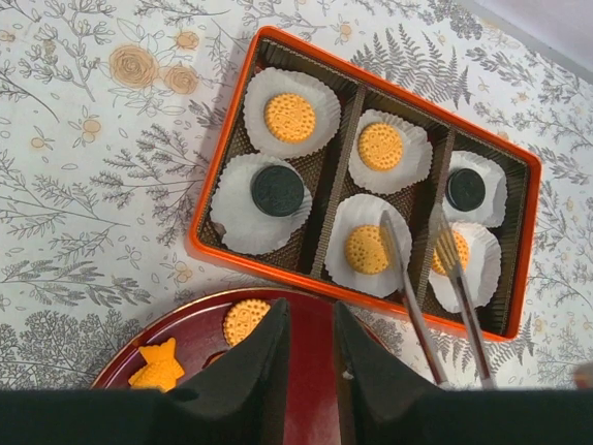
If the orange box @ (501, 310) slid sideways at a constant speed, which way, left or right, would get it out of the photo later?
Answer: left
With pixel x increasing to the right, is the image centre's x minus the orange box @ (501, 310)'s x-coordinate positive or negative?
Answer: negative
